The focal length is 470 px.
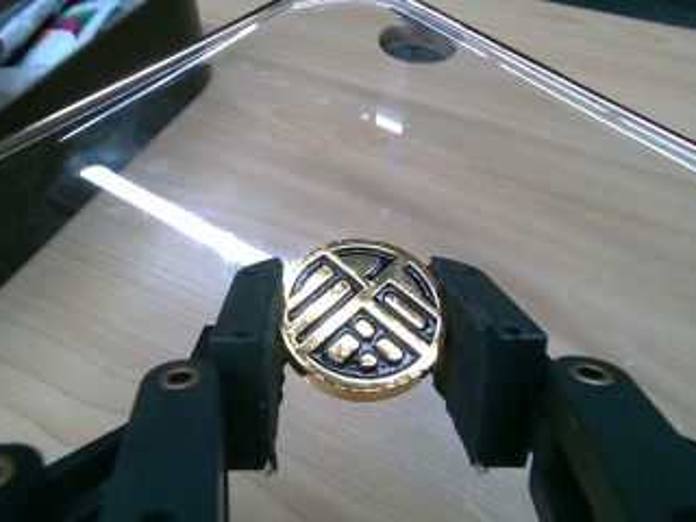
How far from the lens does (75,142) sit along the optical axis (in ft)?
0.660

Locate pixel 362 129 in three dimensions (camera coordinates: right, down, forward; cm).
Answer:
(0.7, -7.1, 25.6)

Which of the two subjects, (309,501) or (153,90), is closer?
(309,501)

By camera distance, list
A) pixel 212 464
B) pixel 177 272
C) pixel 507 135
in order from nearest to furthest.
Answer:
pixel 212 464, pixel 177 272, pixel 507 135

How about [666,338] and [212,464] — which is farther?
[666,338]

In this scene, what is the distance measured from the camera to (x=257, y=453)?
72 millimetres

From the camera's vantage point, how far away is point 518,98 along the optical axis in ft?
0.899

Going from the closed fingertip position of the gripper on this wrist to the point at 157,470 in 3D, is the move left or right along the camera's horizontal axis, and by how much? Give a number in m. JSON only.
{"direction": "left", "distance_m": 0.021}

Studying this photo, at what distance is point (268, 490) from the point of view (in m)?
0.154

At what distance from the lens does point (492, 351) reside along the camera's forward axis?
73 mm

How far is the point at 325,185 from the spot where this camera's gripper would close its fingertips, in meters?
0.128

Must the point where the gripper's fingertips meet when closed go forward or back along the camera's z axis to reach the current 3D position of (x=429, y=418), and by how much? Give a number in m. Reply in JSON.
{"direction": "forward", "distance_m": 0.057}

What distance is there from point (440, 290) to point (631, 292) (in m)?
0.149

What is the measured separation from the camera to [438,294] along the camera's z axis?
92 millimetres

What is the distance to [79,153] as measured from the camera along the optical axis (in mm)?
206

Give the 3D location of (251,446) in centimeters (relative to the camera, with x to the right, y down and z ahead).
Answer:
(-1.5, 2.9, 7.2)

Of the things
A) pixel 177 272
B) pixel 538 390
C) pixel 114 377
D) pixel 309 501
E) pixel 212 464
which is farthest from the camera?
pixel 177 272

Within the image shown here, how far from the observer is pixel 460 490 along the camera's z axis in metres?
0.157

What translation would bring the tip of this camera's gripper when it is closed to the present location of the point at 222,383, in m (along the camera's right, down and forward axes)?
(-0.020, 0.012, -0.042)

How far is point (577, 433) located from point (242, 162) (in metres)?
0.211

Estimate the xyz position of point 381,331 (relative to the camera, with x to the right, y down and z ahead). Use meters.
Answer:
(0.006, 0.013, 0.088)

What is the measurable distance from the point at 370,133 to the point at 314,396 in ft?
0.477

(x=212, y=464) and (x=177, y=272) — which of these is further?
(x=177, y=272)

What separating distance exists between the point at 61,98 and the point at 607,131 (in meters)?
0.266

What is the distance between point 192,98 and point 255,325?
229 millimetres

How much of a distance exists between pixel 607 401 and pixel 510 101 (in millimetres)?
242

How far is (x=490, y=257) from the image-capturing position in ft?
0.690
